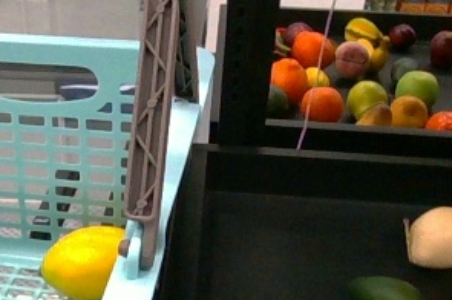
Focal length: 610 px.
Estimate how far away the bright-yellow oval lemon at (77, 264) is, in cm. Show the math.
True size ≈ 5.8 cm
Opposite edges: (65, 296), (93, 225)
Apparent size = √((93 - 65)² + (296 - 225)²) = 76 px
Depth = focal length × true size / apparent size = 610 × 5.8 / 76 = 46.6 cm
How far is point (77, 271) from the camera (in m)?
0.451
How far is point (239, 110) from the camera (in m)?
0.905
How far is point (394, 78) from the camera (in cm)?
131.8
